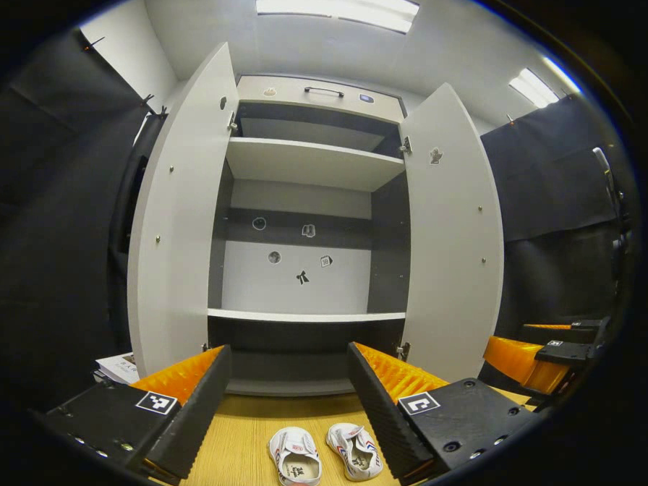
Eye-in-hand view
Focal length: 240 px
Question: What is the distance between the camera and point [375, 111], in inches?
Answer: The camera is 22.8 inches from point [375, 111].

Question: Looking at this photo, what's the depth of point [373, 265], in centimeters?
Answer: About 72.8 centimeters.

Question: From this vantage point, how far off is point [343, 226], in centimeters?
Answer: Approximately 75.3 centimeters.

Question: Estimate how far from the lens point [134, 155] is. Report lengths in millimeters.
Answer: Depth: 740 millimeters.

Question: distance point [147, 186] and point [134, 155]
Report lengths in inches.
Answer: ~38.6 inches

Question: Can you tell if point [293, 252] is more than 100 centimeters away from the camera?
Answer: nope

